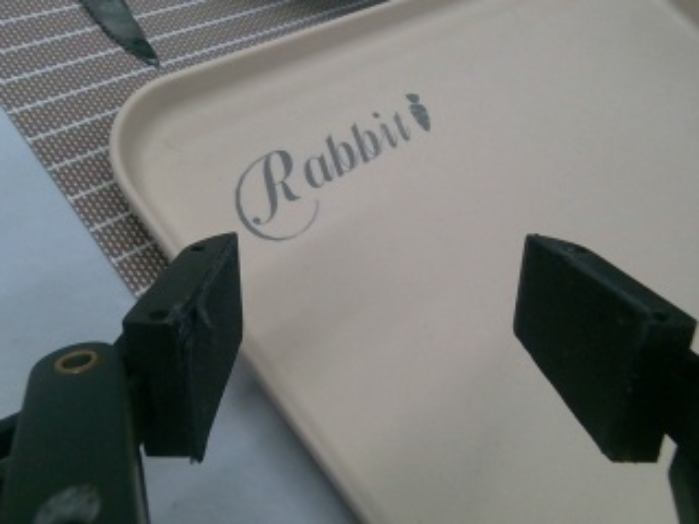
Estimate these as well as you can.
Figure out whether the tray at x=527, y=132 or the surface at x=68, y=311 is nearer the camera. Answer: surface at x=68, y=311
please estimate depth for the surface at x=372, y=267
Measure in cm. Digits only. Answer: 16.8
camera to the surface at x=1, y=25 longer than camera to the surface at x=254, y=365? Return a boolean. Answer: true
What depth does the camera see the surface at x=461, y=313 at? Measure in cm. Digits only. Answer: 17.2
